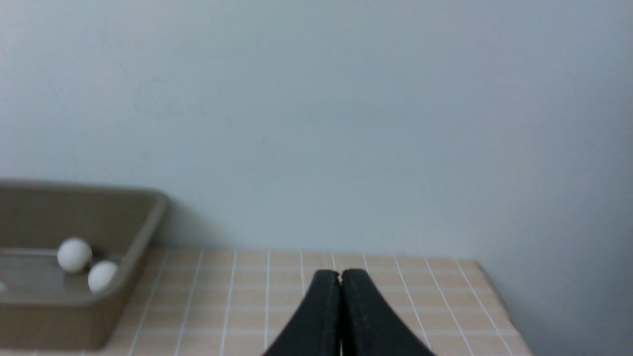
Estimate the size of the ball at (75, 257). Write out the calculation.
Physical size ≈ 4.0 cm
Opposite edges: (61, 244), (85, 265)
Size in the image = sqrt((85 - 61)^2 + (265 - 244)^2) = 32 px
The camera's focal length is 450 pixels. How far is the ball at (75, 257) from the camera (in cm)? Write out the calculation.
Distance = focal length * physical size / size in the image = 450 * 4.0 / 32 = 56.2 cm
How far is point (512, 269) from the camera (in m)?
0.706
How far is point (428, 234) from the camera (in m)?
0.674
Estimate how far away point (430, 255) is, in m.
0.691
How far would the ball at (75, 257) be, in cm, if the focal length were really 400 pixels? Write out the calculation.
Distance = focal length * physical size / size in the image = 400 * 4.0 / 32 = 50.0 cm
